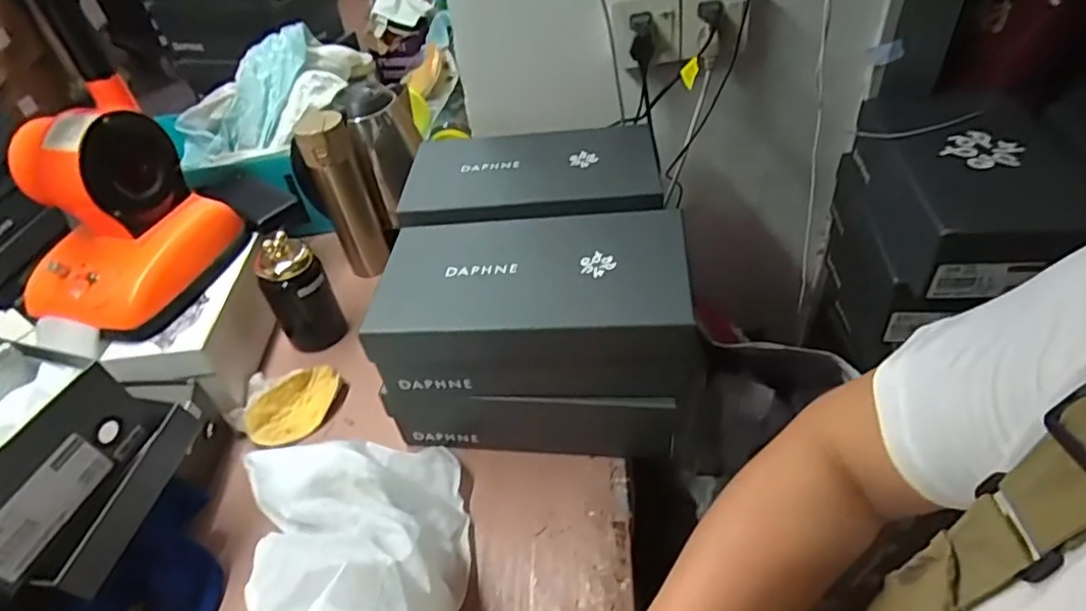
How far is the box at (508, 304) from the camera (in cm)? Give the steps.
Edges: (365, 315), (693, 315)
Physical span ≈ 33.2 cm
Apparent span = 693 - 365 = 328 px
Focal length ≈ 620 px
Depth = focal length * physical span / apparent span = 620 * 33.2 / 328 = 62.8 cm
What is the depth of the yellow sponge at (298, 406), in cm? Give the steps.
Edges: (241, 422), (343, 384)
Physical span ≈ 13.0 cm
Apparent span = sqrt((343 - 241)^2 + (422 - 384)^2) = 109 px
Depth = focal length * physical span / apparent span = 620 * 13.0 / 109 = 73.9 cm
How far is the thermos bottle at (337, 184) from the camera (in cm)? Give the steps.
Edges: (308, 111), (380, 274)
Physical span ≈ 25.3 cm
Apparent span = sqrt((380 - 308)^2 + (274 - 111)^2) = 178 px
Depth = focal length * physical span / apparent span = 620 * 25.3 / 178 = 88.1 cm
